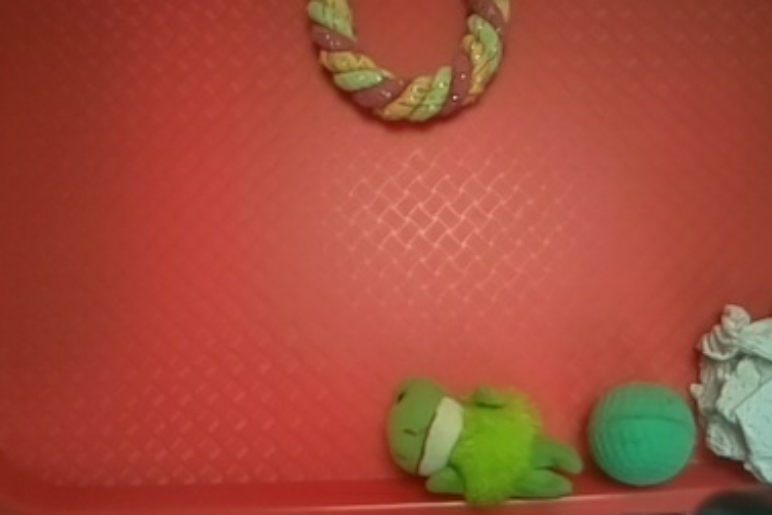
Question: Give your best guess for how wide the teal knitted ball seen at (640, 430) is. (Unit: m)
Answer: I'd say 0.04 metres.

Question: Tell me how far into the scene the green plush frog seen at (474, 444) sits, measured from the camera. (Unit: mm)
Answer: 251 millimetres, roughly.

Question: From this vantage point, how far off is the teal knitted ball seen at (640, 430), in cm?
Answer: The camera is 25 centimetres from the teal knitted ball seen at (640, 430).

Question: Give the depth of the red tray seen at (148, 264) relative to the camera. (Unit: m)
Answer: Close to 0.28 metres.

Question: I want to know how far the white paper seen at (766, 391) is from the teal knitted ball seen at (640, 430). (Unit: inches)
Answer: 2 inches or so.

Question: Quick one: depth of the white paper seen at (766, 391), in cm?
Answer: Close to 25 centimetres.

